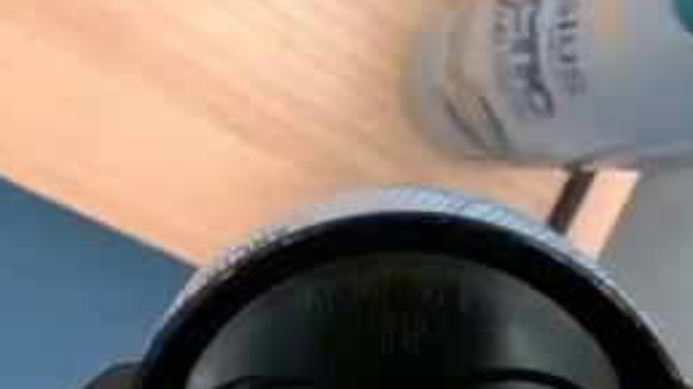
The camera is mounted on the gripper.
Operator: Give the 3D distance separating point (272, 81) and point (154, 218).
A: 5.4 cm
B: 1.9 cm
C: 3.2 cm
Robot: A
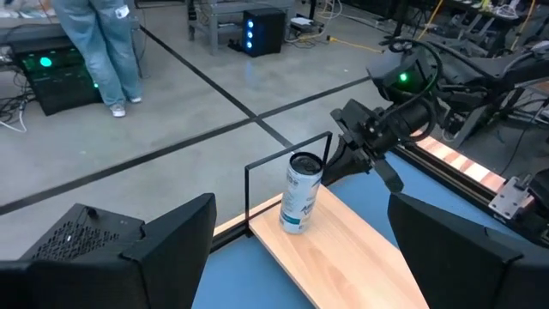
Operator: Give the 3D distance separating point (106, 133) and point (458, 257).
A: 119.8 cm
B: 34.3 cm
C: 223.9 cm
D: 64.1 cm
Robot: C
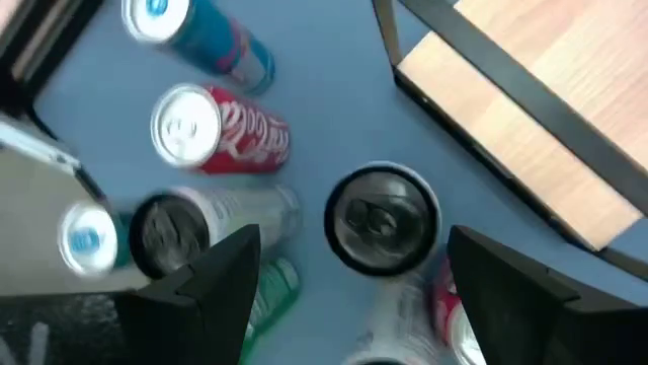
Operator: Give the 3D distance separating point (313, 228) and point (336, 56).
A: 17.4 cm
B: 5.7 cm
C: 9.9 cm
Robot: A
